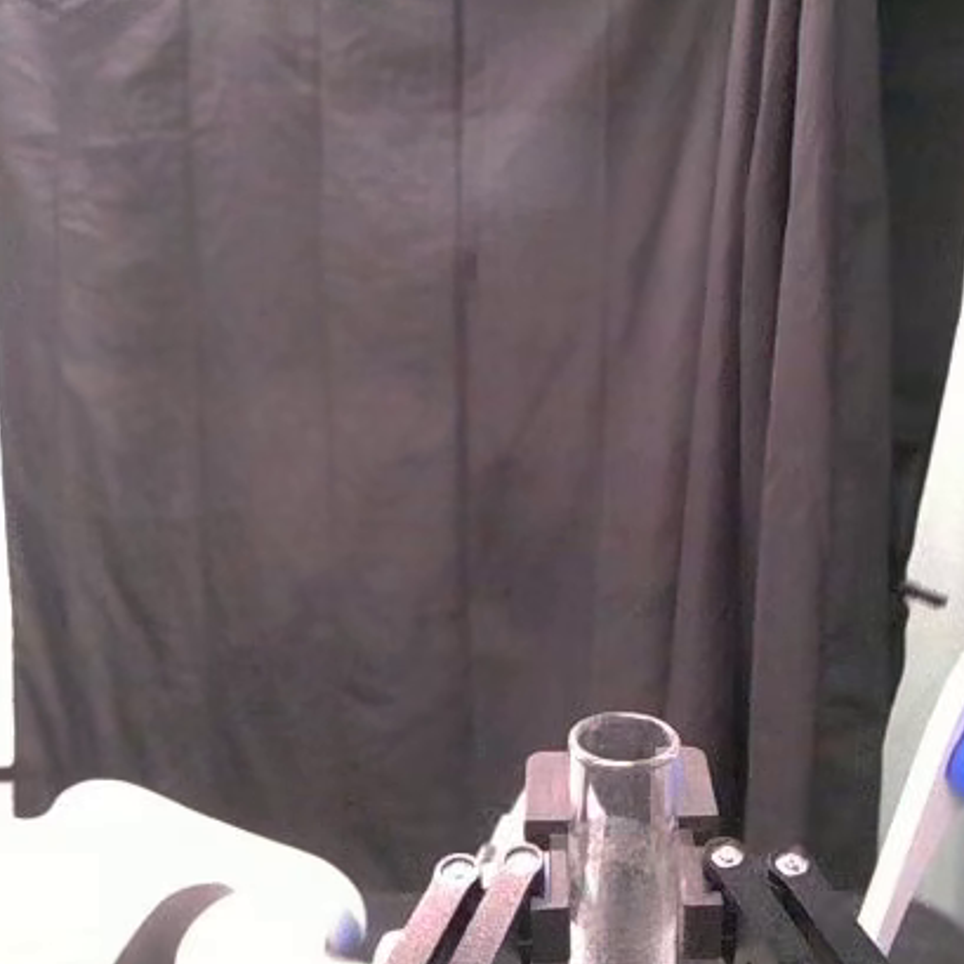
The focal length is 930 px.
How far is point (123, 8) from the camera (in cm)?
121.9
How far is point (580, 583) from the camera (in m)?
1.209
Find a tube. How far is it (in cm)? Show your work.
Location: (649, 887)
Edge pixels: (569, 841), (677, 841)
Apparent size = 677 − 569 = 108 px
True size ≈ 1.7 cm
Distance from the camera = focal length × true size ÷ apparent size = 930 × 1.7 ÷ 108 = 14.6 cm
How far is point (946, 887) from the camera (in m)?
1.288
